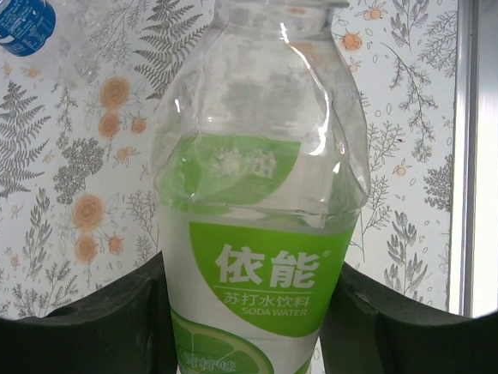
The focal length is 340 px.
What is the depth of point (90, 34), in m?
0.425
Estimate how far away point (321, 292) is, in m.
0.097
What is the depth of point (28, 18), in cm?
32.0
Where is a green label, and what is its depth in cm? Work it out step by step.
Position in the image: (275, 278)
Endpoints: (204, 277), (335, 284)
Span in the image = sqrt((335 - 204)^2 + (284 - 277)^2) = 131 px
Real span ≈ 3.8 cm
Distance from the camera = focal length * real span / span in the image = 340 * 3.8 / 131 = 9.9 cm
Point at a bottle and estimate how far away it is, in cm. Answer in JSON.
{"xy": [260, 163], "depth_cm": 8.8}
